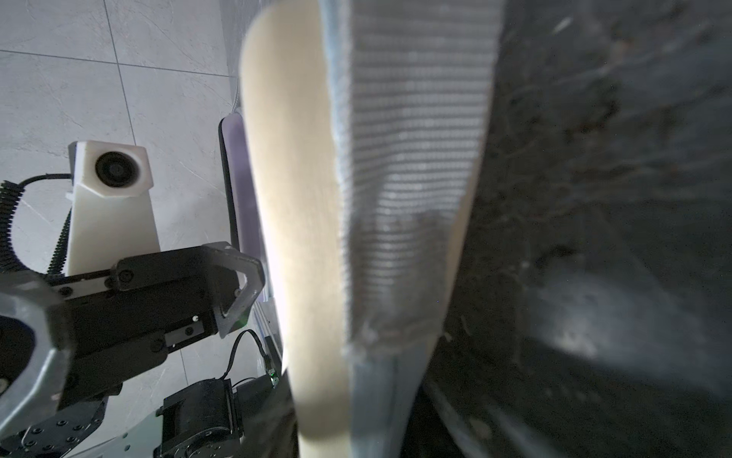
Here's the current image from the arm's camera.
the spot at x=228, y=301 camera range ... 197 millimetres
3D dist the spot at x=517, y=431 to the spot at x=191, y=166 ... 631 millimetres
the spot at x=141, y=197 camera distance ... 176 millimetres
camera distance difference the spot at x=176, y=52 vs the spot at x=92, y=208 ... 332 millimetres
